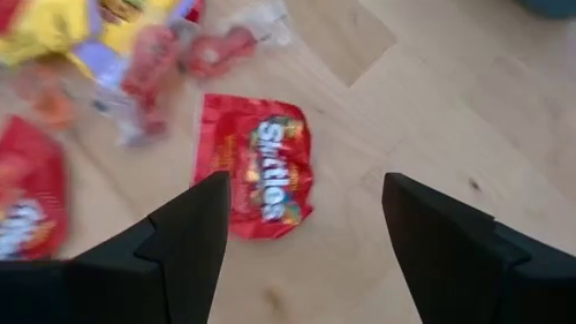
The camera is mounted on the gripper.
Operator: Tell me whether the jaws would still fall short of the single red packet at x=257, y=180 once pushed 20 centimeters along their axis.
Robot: no
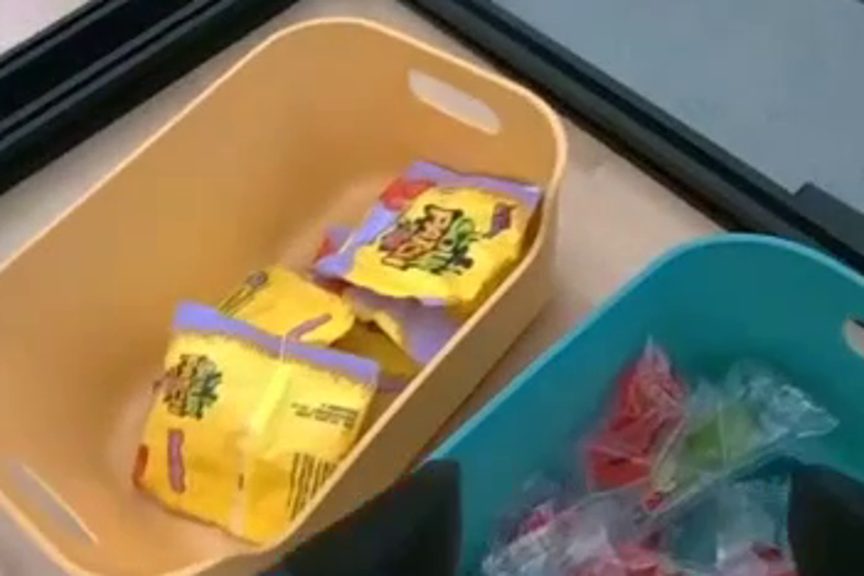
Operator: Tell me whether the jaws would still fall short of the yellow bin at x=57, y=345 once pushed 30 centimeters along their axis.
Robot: no
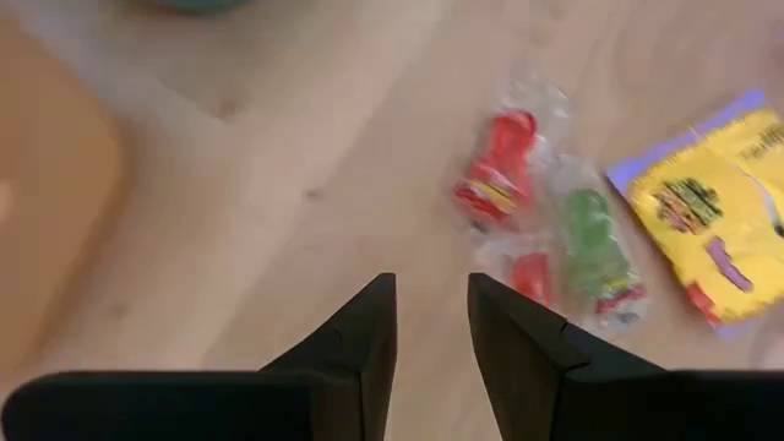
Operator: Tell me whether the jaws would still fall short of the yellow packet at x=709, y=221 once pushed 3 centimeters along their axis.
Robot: yes
